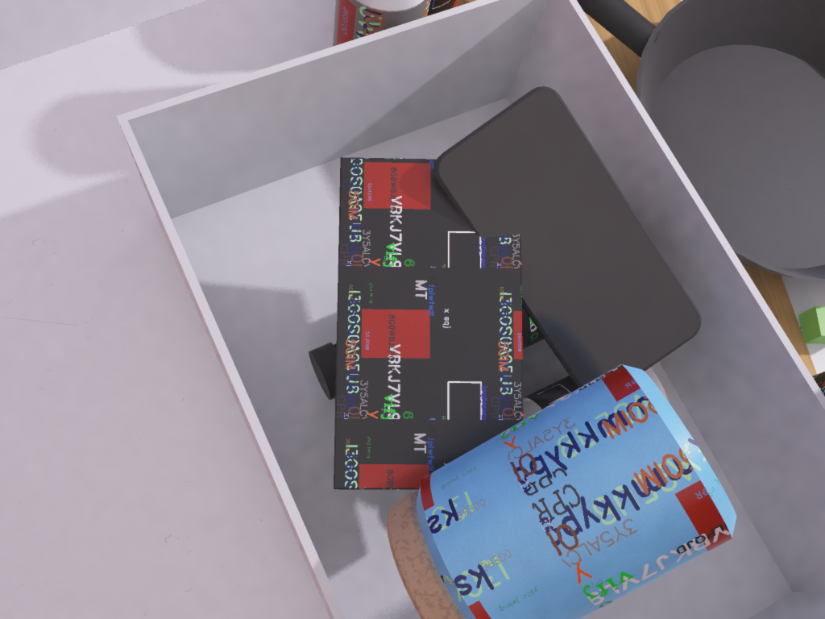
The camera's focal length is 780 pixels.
Is it the case that the jar at (x=561, y=509) is closer to the camera than the phone at (x=569, y=238)? True or false? true
the depth at the box at (x=419, y=328)? Reply in plain English. Approximately 38.0 cm.
Is it the case that the spot at (x=196, y=29) is closer to the camera than the spot at (x=763, y=473)? True or false? false
Work out whether the spot at (x=140, y=558) or the spot at (x=277, y=226) is the more distant one. Reply in plain English. The spot at (x=277, y=226) is farther.
What is the distance between the camera and the spot at (x=714, y=353)? Reply in plain English. It's 45.1 cm away.
What's the range from the camera to the spot at (x=731, y=484)? Reply in plain English. The spot at (x=731, y=484) sits about 48.8 cm away.
How much is the distance from the spot at (x=714, y=353) to the jar at (x=561, y=509)? Reply in plain English. approx 20.5 cm
